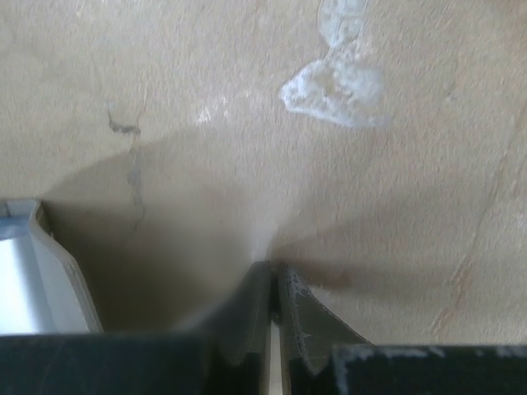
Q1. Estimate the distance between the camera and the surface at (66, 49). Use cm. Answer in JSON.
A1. {"answer_cm": 15.4}

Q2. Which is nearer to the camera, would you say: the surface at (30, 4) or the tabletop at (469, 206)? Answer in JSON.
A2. {"answer": "tabletop at (469, 206)"}

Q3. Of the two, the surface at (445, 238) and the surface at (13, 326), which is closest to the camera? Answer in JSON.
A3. {"answer": "surface at (445, 238)"}

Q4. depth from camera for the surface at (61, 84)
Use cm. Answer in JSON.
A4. {"answer_cm": 16.0}

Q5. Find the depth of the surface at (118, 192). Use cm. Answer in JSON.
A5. {"answer_cm": 16.6}

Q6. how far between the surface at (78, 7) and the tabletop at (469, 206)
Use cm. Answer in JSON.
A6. {"answer_cm": 14.2}

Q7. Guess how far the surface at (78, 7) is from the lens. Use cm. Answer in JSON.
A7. {"answer_cm": 14.8}

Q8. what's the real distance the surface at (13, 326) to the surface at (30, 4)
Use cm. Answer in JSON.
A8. {"answer_cm": 12.8}

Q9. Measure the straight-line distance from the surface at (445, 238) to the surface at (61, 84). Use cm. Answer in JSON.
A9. {"answer_cm": 14.4}

